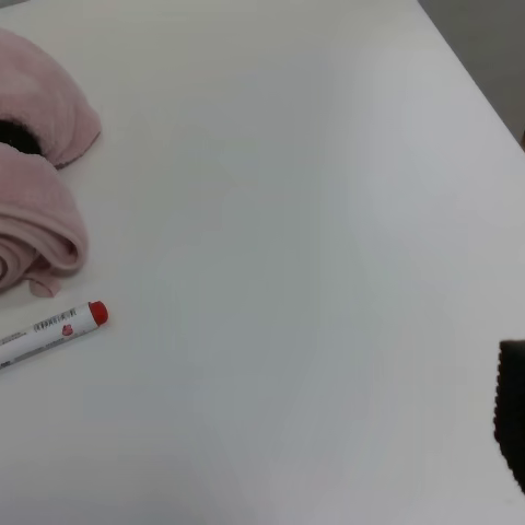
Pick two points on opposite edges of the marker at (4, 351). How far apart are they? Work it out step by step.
Physical size: about 1.6 cm
Edge pixels: (0, 340), (10, 364)
Size in the image = sqrt((10 - 0)^2 + (364 - 340)^2) = 26 px
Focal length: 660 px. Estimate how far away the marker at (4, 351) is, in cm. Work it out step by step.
Distance from the camera = focal length * physical size / size in the image = 660 * 1.6 / 26 = 40.6 cm
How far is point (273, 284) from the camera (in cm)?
41.6
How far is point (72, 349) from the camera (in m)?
0.400
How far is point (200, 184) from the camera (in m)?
0.476
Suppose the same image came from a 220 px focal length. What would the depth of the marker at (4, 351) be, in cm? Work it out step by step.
Distance from the camera = focal length * physical size / size in the image = 220 * 1.6 / 26 = 13.5 cm
